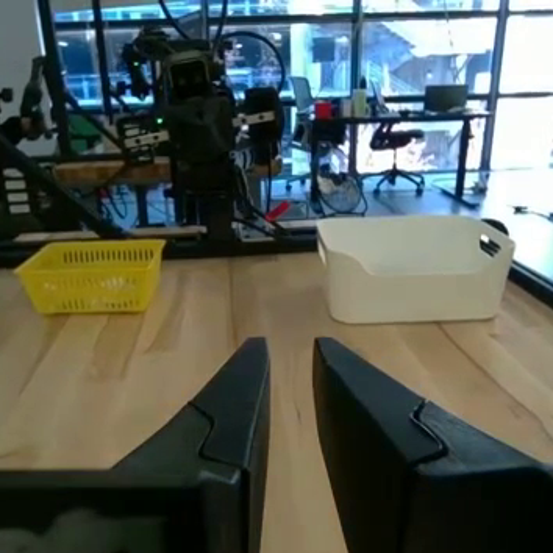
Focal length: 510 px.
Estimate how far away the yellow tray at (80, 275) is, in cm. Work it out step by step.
Physical span ≈ 14.9 cm
Edge pixels: (21, 279), (158, 275)
Span in pixels = √((158 - 21)² + (279 - 275)²) = 137 px
Depth = focal length × physical span / span in pixels = 510 × 14.9 / 137 = 55.5 cm
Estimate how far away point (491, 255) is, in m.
0.568
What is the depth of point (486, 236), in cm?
58.2
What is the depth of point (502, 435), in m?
0.363
